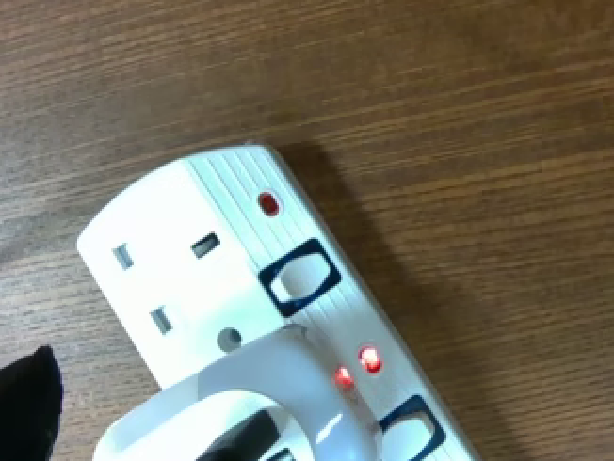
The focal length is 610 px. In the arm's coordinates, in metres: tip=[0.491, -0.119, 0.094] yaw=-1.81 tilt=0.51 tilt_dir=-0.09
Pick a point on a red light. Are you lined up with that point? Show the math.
Red light: at (368, 354)
Spot straight below the gripper: (381, 303)
Offset right in the picture: about -0.004 m
Offset up in the picture: about -0.013 m
Picture right, in the arm's axes = (cos(yaw), sin(yaw)) = (cos(-1.81), sin(-1.81)) = (-0.237, -0.972)
Picture up, in the arm's axes = (-sin(yaw), cos(yaw)) = (0.972, -0.237)
Move = offset right * picture right + offset up * picture up = -0.004 * (-0.237, -0.972) + (-0.013) * (0.972, -0.237) = (-0.012, 0.007) m
Goal = tip + move = (0.491, -0.119) + (-0.012, 0.007) = (0.479, -0.112) m
Distance to move = sqrt((-0.012)^2 + 0.007^2) = 0.014 m
Lined up (within 0.02 m)? 0.014 < 0.02, so yes
